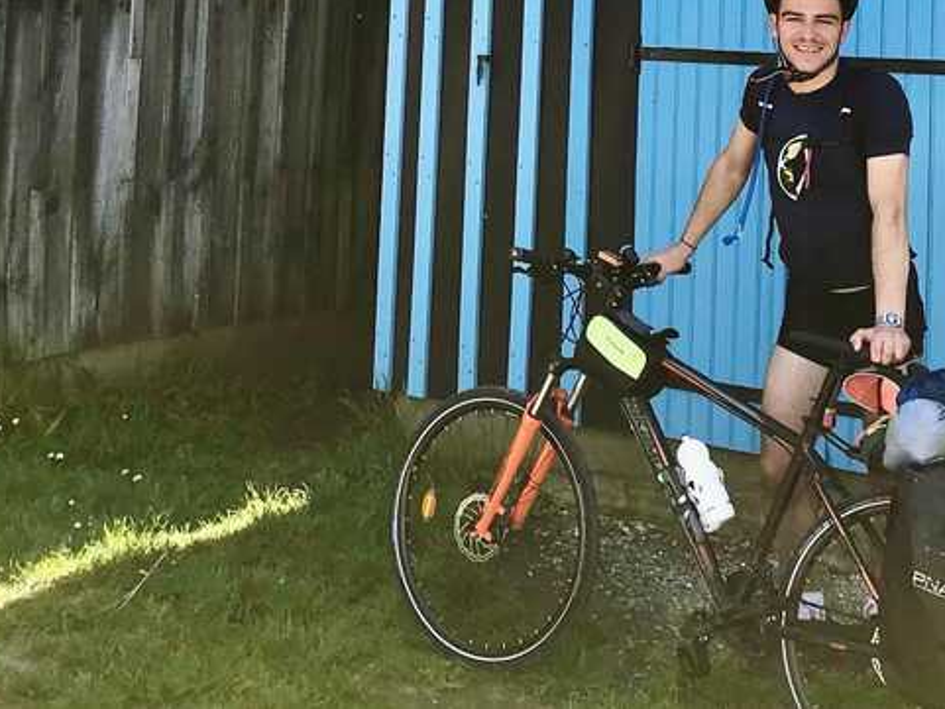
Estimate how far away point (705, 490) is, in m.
4.016
